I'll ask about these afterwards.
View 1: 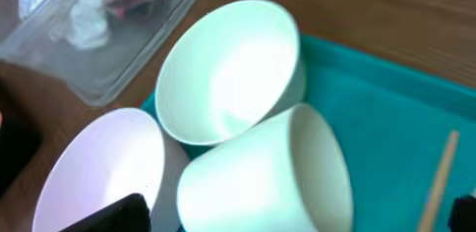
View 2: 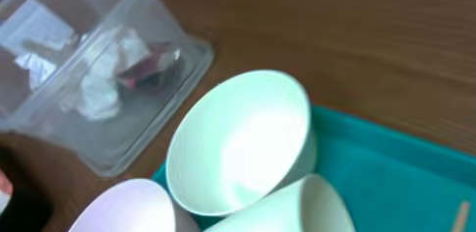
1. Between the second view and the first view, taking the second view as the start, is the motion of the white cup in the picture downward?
No.
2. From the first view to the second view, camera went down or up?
Up.
